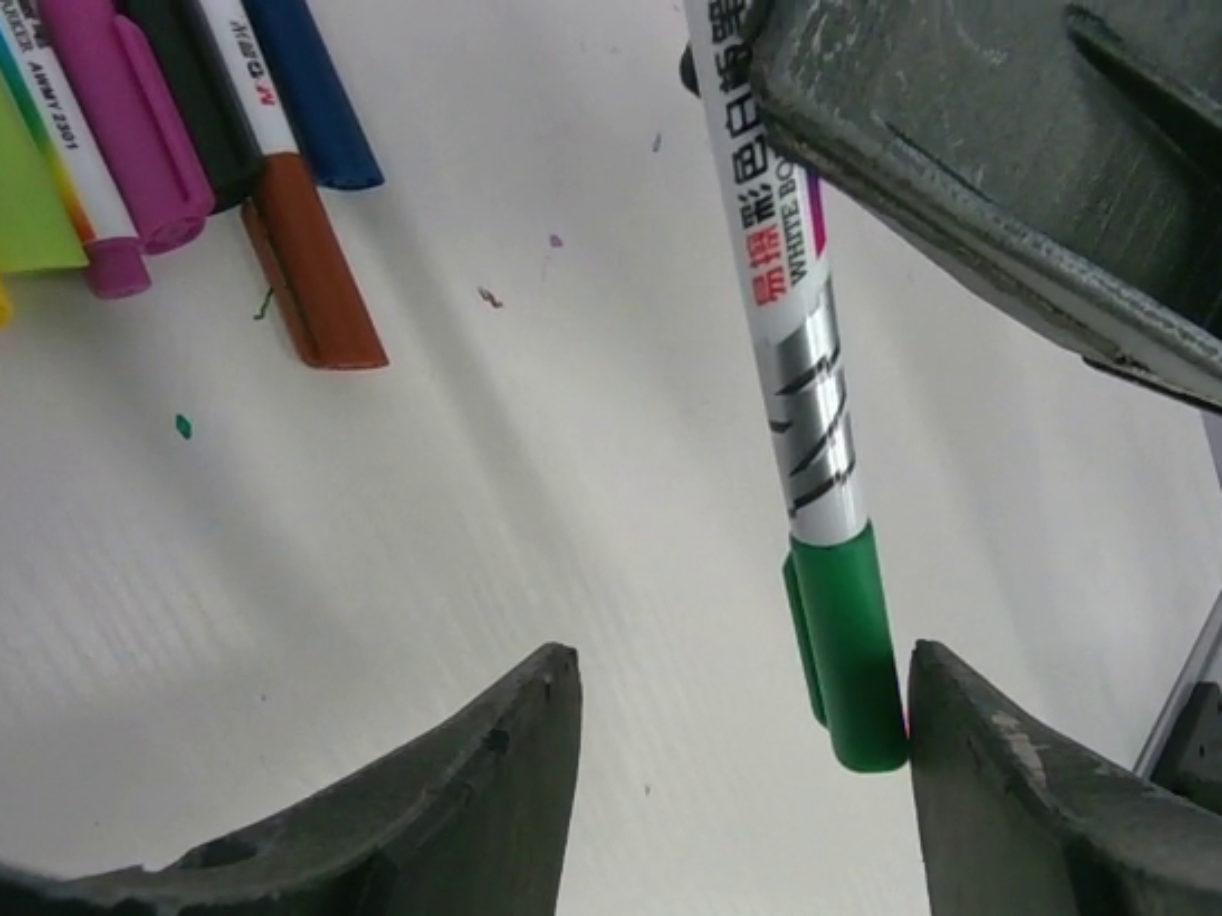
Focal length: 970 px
How far are the magenta cap seen at (103, 54) and the small green pen cap seen at (834, 586) from each other? -> about 15.0 cm
Estimate the small green pen cap seen at (834, 586)'s real width, not how big it looks in the image. -> about 1.2 cm
When you look at this picture and think about how far things are from the camera, which would you say is nearer, the magenta cap seen at (103, 54) or the small green pen cap seen at (834, 586)? -> the small green pen cap
